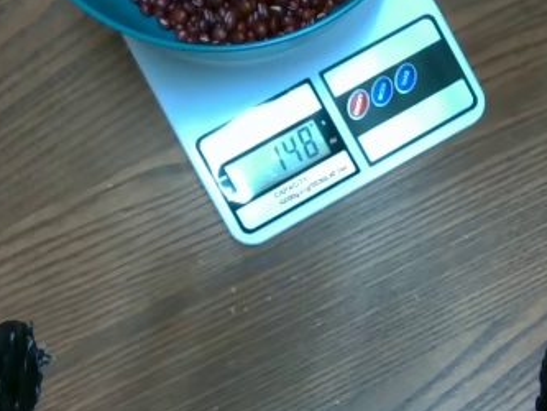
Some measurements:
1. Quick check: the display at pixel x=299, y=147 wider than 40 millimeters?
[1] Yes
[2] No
2
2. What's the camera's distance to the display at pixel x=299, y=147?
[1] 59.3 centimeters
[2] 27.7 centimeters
2
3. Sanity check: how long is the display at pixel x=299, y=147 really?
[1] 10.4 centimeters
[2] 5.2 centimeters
2
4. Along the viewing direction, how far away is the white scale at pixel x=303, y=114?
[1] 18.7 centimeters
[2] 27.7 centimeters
2
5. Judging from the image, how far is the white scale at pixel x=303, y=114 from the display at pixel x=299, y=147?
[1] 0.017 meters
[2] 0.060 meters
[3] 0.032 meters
1
